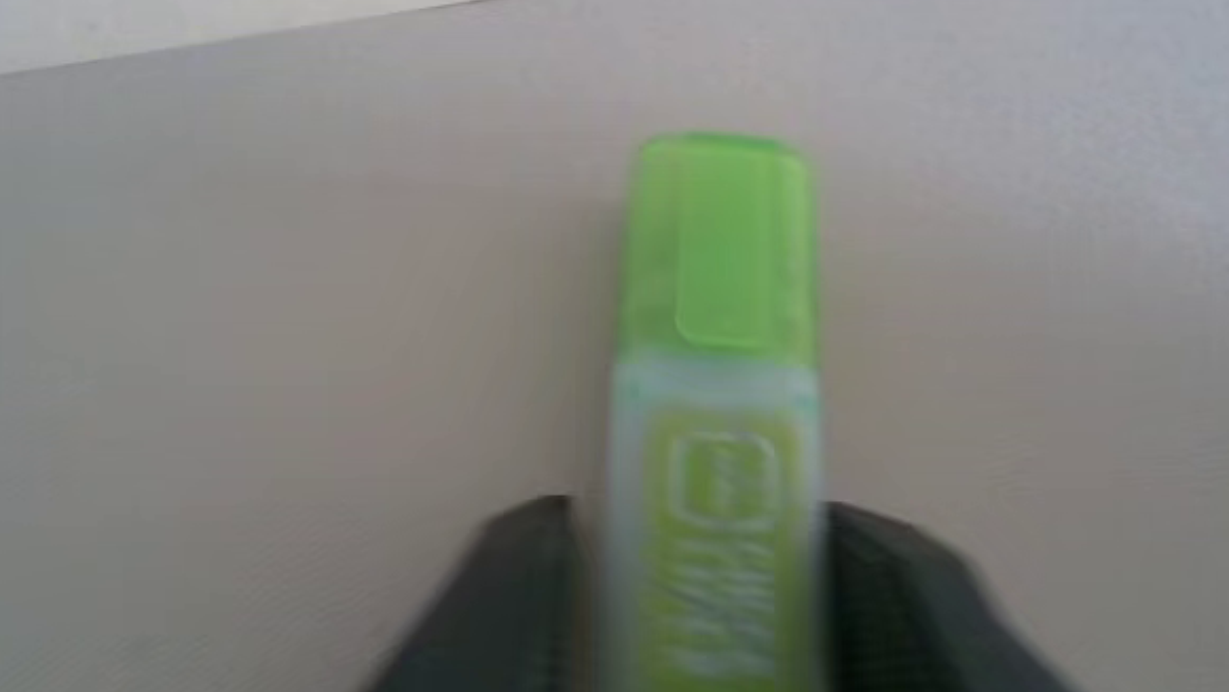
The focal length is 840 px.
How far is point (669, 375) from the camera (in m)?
0.09
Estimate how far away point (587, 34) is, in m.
0.13
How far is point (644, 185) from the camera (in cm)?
11.4
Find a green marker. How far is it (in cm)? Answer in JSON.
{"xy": [716, 487], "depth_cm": 9.0}
